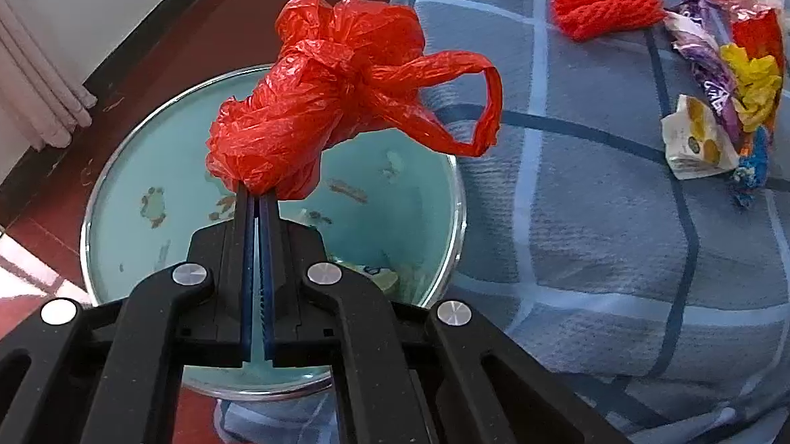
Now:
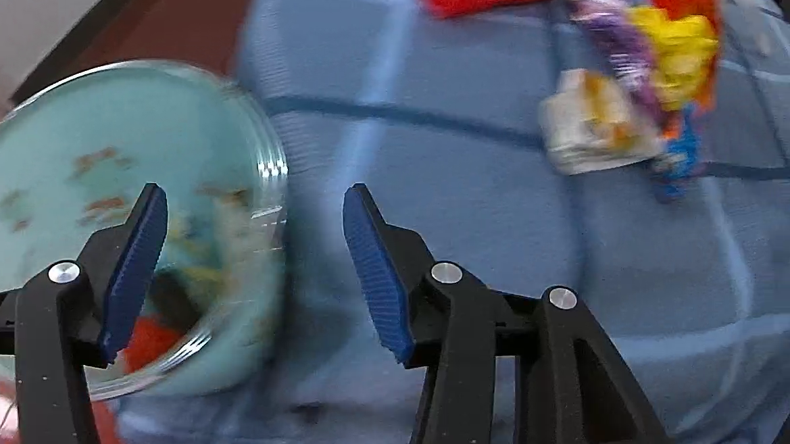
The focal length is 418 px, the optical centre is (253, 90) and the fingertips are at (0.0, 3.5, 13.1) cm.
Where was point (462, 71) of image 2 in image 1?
[594, 90]
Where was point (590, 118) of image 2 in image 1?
[692, 136]
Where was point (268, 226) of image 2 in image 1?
[454, 221]
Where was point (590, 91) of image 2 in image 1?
[692, 114]
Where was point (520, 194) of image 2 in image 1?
[646, 194]
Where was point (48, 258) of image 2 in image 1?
[177, 257]
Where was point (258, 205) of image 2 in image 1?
[431, 203]
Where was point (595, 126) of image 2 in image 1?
[694, 142]
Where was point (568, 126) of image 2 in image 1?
[677, 141]
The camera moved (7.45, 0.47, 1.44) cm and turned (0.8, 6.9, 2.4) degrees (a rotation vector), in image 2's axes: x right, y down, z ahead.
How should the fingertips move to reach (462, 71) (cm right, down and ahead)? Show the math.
Match in image 1: (594, 90)
Lens distortion: too large to triangulate
Depth: about 20.7 cm
Right of the camera: about 11.4 cm
Down from the camera: about -1.0 cm
Offset = (right, down, depth) - fingertips = (11.4, -1.0, 20.7) - (0.0, 3.5, 13.1) = (11.4, -4.5, 7.6) cm
Would the fingertips close on that exact spot? no
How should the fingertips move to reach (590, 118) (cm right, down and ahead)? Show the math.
Match in image 1: (692, 136)
Lens distortion: too large to triangulate
Depth: about 14.5 cm
Right of the camera: about 15.5 cm
Down from the camera: about 1.3 cm
Offset = (right, down, depth) - fingertips = (15.5, 1.3, 14.5) - (0.0, 3.5, 13.1) = (15.5, -2.2, 1.4) cm
Would the fingertips close on that exact spot? no
